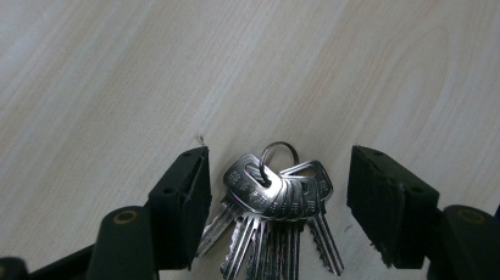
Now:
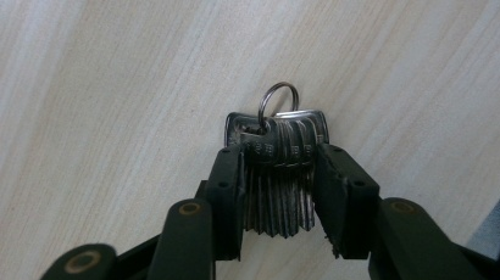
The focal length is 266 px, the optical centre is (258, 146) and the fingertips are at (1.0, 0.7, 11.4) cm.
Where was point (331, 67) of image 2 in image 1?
[328, 134]
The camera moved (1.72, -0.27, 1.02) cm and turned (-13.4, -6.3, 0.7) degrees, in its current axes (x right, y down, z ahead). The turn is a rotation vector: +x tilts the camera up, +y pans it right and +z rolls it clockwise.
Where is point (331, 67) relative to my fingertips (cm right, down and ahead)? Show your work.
Same point in image 1: (328, 134)
Lens distortion: small
Corrected for the turn = (328, 134) rotated by (13.4, 6.3, -0.7) degrees = (363, 67)
Parallax in x = 363 - 331 = 32 px
Pixels from centre = 363 - 258 = 105 px
Depth = (focal length * move right - pixels from centre * move ahead) / parallax = (266 * 1.72 - 105 * 1.02) / 32 = (457.52 - 107.1) / 32 = 350.42 / 32 = 11.0 cm
Right of the camera = (x - centre x) * depth / focal length = (331 - 258) * 11.0 / 266 = 3.0 cm
Down from the camera = (y - centre y) * depth / focal length = (67 - 146) * 11.0 / 266 = -3.3 cm
Offset = (right, down, depth) - fingertips = (3.0, -3.3, 11.0) - (1.0, 0.7, 11.4) = (2.0, -4.0, -0.4) cm
Between the fingers? no
